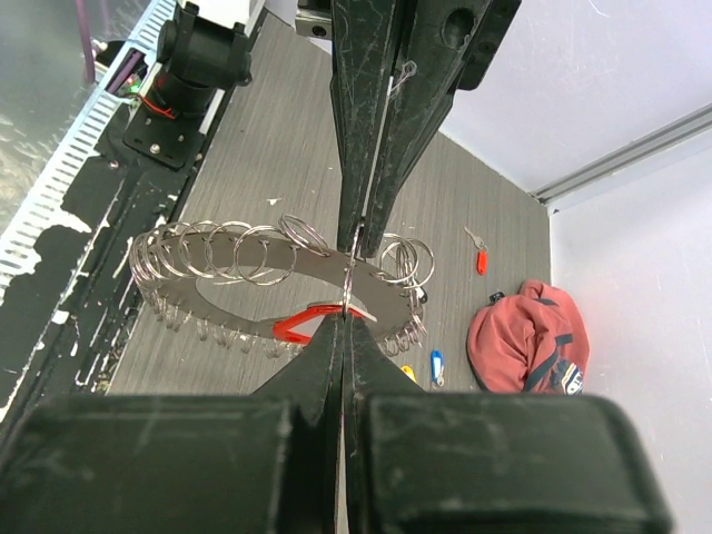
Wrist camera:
how far away is the surface at (478, 98) from the camera in this shot
Tell me briefly.
=> Maybe 834 mm.
Which is closer to where the photo was taken from, the surface at (507, 96) or the surface at (549, 233)? Tell me briefly.
=> Closer: the surface at (507, 96)
how far away is the surface at (260, 189) from the camera in this shot
Tell me briefly.
=> 581 mm.
Answer this for the image: the surface at (421, 138) closer to the camera than the surface at (626, 404)? (yes/no)
=> yes
How far back from the lens is the surface at (187, 264)? Tell me briefly.
=> Roughly 164 mm from the viewpoint.
